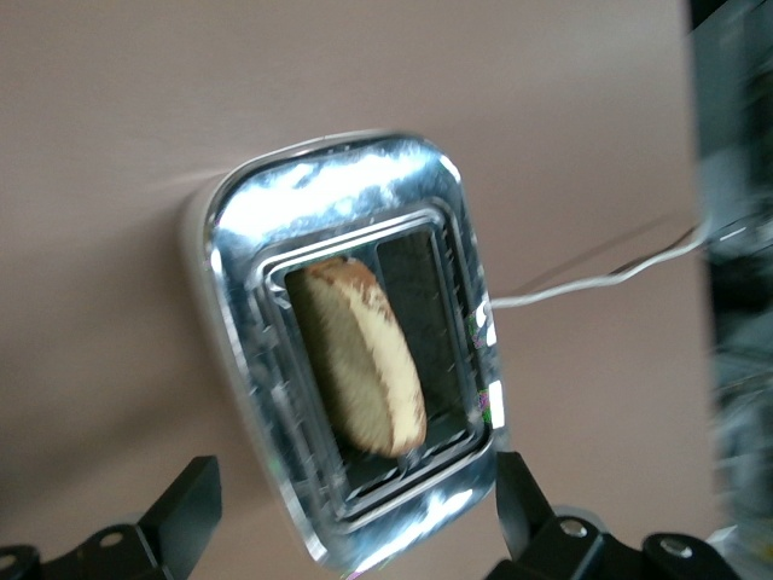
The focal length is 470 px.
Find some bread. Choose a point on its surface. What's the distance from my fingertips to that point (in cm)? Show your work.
Where the fingertips would meet: at (358, 462), depth ~ 16.4 cm
Bread: at (364, 367), depth ~ 22.8 cm
Forward = object depth - fingertip depth = 22.8 - 16.4 = 6.4 cm
Right of the fingertips ~ -0.2 cm
Down from the fingertips ~ -2.3 cm
Distance = sqrt(forward**2 + right**2 + down**2) = sqrt(6.4**2 + (-0.2)**2 + (-2.3)**2) = 6.8 cm
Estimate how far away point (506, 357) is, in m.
0.536
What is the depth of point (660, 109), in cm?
59.9
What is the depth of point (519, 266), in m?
0.527
